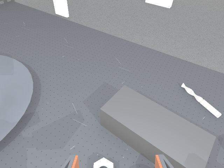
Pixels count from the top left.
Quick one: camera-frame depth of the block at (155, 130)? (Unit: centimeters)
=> 22.7 centimeters.
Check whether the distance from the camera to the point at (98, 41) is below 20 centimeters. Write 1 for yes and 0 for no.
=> 0
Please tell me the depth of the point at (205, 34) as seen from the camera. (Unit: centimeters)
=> I'd estimate 205.3 centimeters.
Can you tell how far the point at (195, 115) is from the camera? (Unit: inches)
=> It's roughly 11.8 inches from the lens.
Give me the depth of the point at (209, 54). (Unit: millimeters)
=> Maybe 1772 millimeters.
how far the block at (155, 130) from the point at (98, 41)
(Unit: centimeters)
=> My estimate is 30.2 centimeters.
